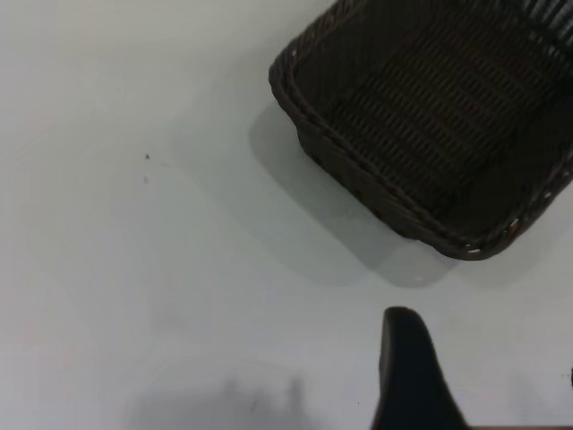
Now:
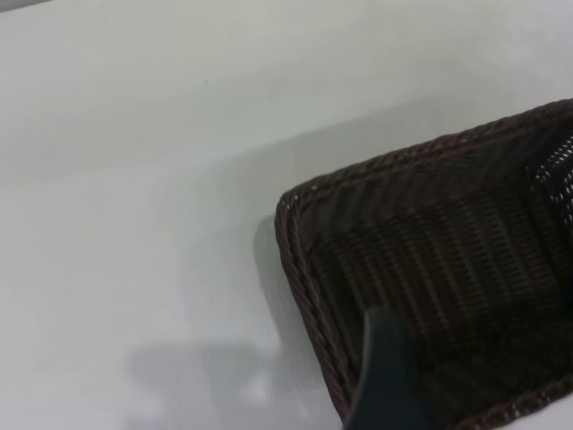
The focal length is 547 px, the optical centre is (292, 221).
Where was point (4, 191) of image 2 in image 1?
out of view
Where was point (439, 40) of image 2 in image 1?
out of view
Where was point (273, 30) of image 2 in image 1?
out of view
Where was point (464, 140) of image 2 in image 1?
out of view
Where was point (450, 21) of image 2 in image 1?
out of view
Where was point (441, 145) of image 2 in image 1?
out of view
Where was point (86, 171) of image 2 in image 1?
out of view
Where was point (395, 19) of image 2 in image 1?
out of view
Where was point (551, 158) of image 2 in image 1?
out of view
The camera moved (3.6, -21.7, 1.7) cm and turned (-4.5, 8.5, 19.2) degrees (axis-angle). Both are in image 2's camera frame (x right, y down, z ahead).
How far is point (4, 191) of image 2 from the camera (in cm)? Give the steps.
Same point in image 1: out of view, so can't triangulate
Depth ≈ 46.3 cm
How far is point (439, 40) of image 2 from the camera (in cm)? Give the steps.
Same point in image 1: out of view, so can't triangulate
Depth ≈ 55.9 cm
